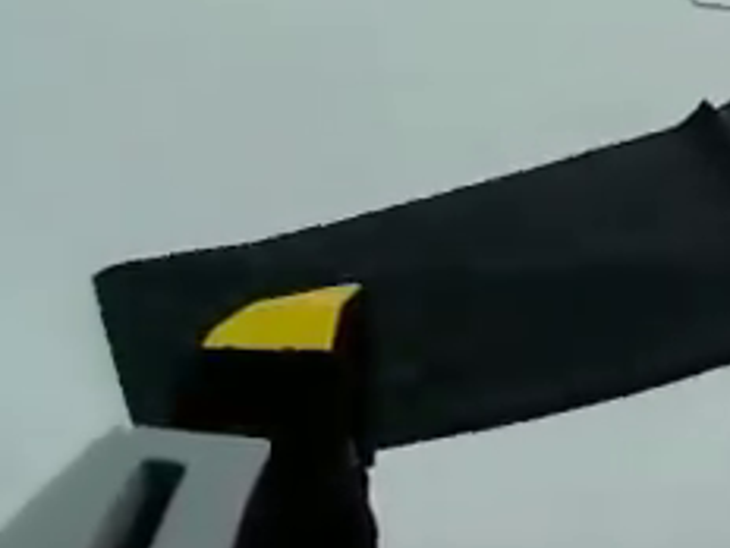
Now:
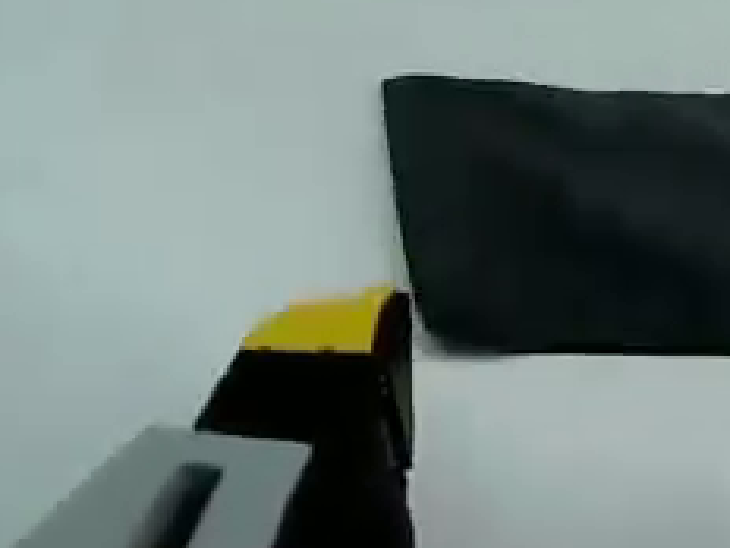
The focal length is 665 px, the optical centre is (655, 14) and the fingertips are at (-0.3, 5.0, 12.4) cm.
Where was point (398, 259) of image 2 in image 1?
[135, 417]
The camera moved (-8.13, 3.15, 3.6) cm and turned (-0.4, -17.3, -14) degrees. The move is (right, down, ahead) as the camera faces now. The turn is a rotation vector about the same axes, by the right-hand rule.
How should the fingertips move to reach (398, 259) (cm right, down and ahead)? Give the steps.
Match in image 1: (135, 417)
Lens distortion: too large to triangulate
Estimated depth ≈ 14.9 cm
Right of the camera ≈ -6.4 cm
Down from the camera ≈ 6.1 cm
From the fingertips = (right, down, depth) − fingertips = (-6.4, 6.1, 14.9) − (-0.3, 5.0, 12.4) = (-6.1, 1.1, 2.5) cm
Between the fingers? no
